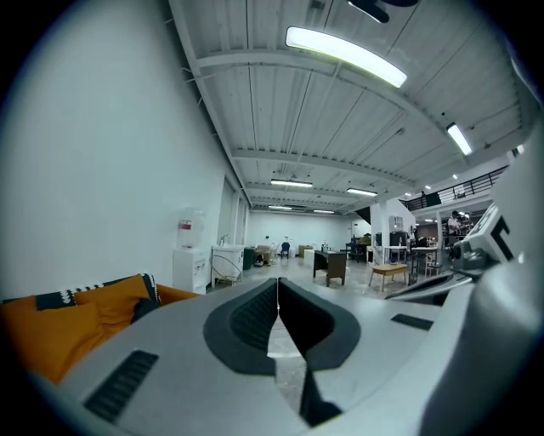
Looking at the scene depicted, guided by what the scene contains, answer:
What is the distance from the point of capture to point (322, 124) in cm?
179.7

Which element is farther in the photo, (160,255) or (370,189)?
(370,189)

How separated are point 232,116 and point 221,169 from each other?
1.146 metres

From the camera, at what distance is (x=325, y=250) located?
2.906 metres

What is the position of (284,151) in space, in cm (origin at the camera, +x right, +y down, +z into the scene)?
(20.5, -141.6, 261.1)

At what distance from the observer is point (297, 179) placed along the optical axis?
3925 millimetres

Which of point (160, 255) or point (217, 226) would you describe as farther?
point (217, 226)

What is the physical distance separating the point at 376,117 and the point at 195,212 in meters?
2.919

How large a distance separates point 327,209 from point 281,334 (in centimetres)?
441.2

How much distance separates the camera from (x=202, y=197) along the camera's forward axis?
1857mm

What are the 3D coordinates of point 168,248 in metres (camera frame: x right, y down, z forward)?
(-1.120, 0.338, 1.108)

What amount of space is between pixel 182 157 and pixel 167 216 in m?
0.705

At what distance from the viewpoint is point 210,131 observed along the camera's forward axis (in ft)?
5.860

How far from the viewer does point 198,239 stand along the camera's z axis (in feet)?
4.439

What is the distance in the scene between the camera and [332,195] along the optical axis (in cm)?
434.9

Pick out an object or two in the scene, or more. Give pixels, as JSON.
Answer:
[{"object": "backpack", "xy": [144, 307]}]

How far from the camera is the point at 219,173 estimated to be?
2.478 m

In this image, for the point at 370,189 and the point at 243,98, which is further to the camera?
the point at 370,189
